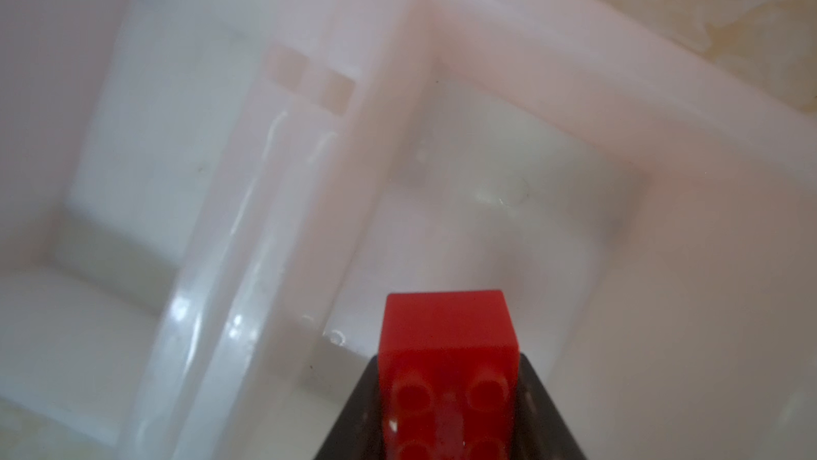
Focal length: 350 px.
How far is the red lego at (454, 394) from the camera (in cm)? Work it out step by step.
Real span: about 2.9 cm
Edge pixels: (381, 394), (513, 394)
Span in the image = 513 - 381 = 132 px
Distance = focal length * real span / span in the image = 350 * 2.9 / 132 = 7.7 cm
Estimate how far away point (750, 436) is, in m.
0.076
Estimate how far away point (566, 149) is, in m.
0.142
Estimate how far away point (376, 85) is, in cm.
6.6
